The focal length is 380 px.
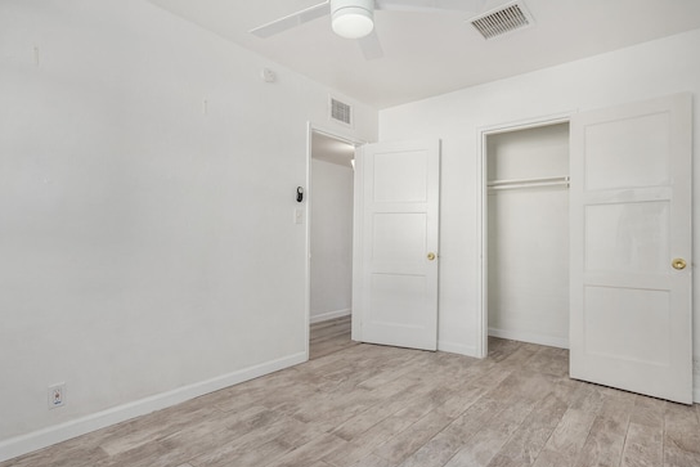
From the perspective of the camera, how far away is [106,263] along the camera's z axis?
2.31 meters

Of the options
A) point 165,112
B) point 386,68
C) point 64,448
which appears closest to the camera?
point 64,448

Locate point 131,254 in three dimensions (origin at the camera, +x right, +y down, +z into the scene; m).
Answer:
(-1.36, 0.13, 2.42)

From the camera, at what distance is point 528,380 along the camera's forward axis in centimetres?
307

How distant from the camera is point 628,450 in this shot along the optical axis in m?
2.03

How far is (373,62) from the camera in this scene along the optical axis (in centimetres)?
327

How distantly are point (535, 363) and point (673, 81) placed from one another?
8.23 ft

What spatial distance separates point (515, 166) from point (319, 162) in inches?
104

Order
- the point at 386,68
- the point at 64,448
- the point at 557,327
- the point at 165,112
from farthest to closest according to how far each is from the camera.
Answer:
the point at 557,327
the point at 386,68
the point at 165,112
the point at 64,448

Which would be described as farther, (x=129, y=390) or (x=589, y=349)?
(x=589, y=349)

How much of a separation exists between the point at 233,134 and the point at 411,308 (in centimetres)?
238

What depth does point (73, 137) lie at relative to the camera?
2190mm

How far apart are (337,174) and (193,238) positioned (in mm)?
3424

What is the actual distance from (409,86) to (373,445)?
124 inches

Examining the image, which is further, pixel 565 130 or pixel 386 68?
pixel 565 130

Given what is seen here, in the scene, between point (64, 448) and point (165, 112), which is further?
point (165, 112)

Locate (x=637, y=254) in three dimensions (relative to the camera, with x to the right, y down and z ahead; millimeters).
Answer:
(2133, 152, 2800)

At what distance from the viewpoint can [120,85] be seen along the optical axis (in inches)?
94.0

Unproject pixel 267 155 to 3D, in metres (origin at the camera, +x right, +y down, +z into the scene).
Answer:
(-0.69, -0.66, 3.22)

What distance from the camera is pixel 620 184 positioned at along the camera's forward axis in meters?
2.86

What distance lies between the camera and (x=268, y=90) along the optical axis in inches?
128

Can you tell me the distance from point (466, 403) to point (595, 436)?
2.47 ft

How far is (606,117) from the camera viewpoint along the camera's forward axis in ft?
9.63
